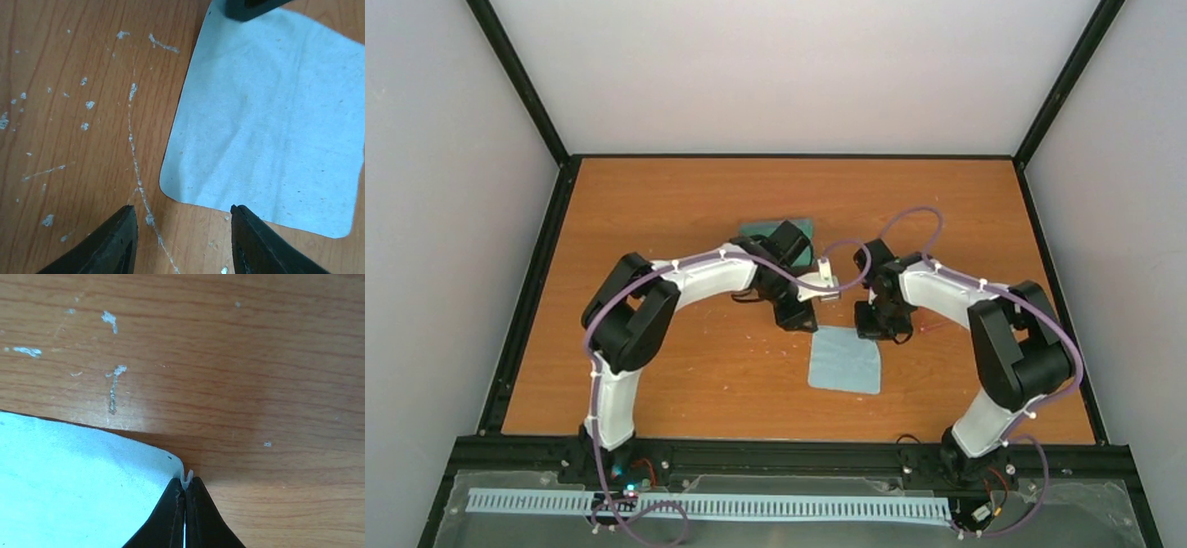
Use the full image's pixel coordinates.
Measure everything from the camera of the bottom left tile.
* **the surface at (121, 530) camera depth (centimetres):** 12
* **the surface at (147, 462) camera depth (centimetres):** 10
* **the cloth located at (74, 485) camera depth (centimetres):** 11
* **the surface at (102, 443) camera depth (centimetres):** 9
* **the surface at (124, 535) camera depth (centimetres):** 12
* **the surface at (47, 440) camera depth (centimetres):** 10
